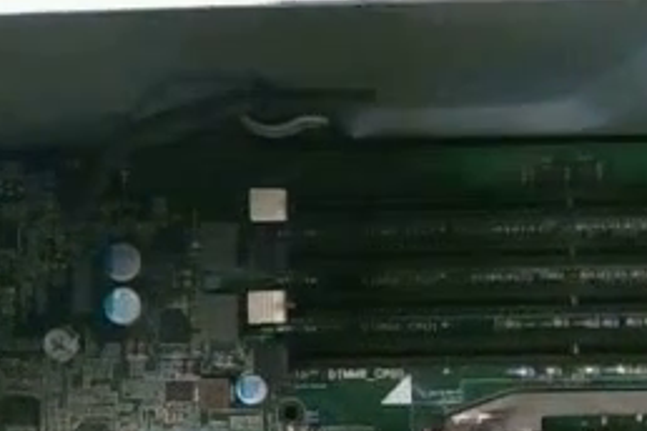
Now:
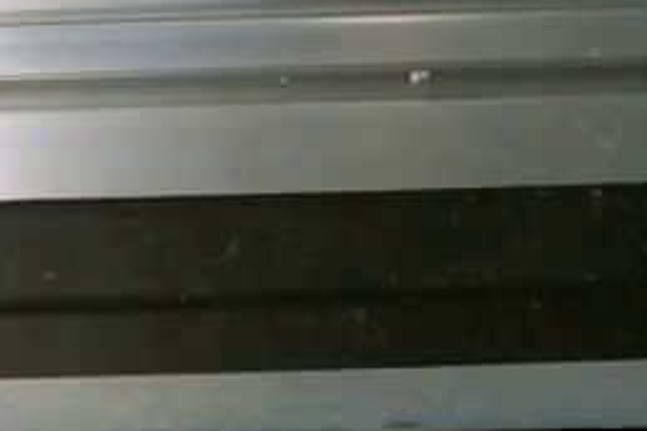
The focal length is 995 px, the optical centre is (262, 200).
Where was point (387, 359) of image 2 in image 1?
out of view
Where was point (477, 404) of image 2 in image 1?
out of view
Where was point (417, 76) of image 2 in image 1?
out of view
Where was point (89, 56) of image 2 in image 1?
out of view
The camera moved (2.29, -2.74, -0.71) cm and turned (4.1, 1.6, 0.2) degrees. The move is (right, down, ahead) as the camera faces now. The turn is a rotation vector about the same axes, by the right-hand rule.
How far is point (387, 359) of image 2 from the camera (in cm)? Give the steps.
Match in image 1: out of view, so can't triangulate
Estimated depth ~ 7.6 cm
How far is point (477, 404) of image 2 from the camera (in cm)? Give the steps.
Match in image 1: out of view, so can't triangulate
Estimated depth ~ 7.6 cm
